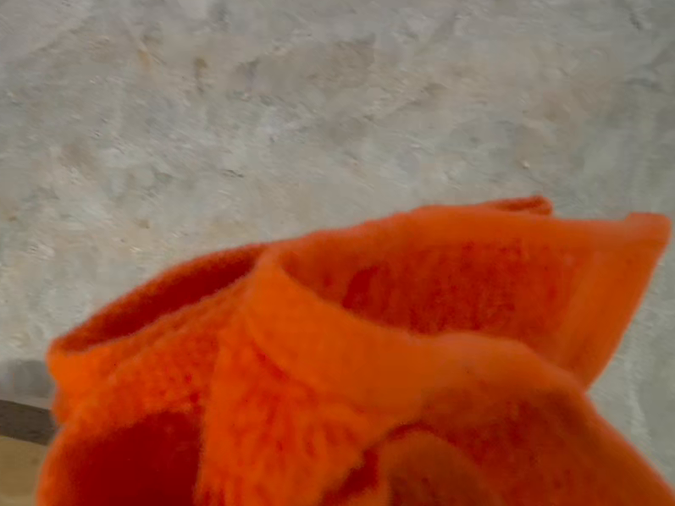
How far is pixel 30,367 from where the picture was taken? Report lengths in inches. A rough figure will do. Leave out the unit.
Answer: 14
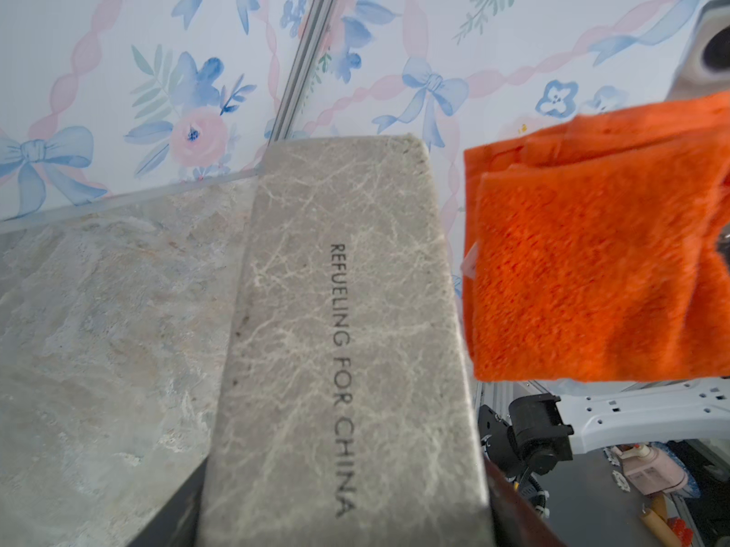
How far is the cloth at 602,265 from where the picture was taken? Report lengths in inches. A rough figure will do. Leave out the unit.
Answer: 6
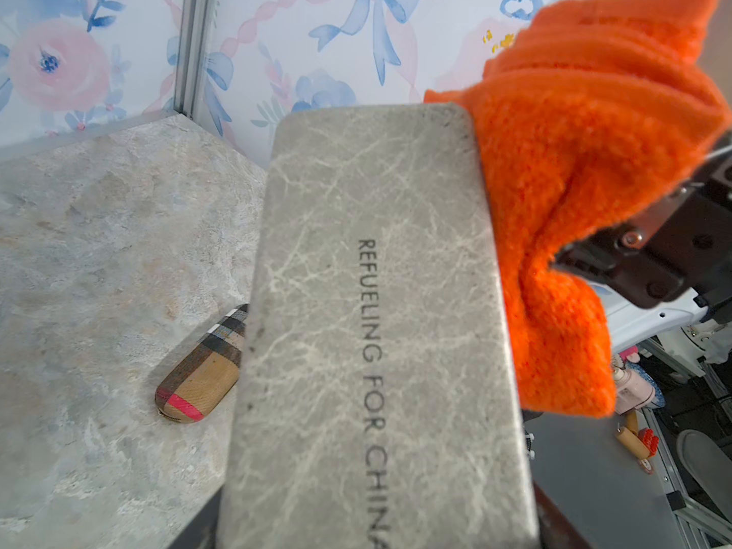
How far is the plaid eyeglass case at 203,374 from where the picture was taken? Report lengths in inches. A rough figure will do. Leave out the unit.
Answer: 15
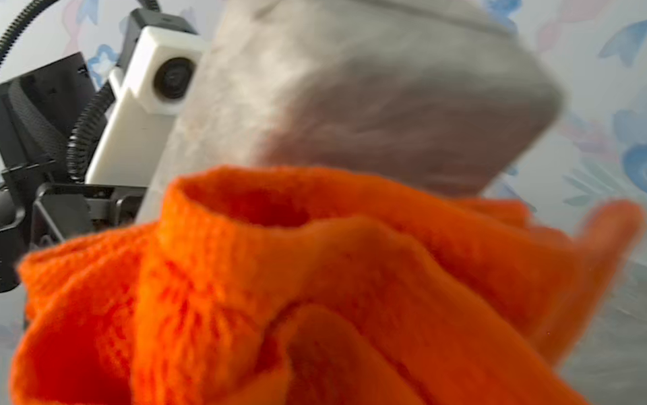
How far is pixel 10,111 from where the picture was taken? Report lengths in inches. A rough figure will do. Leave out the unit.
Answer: 9
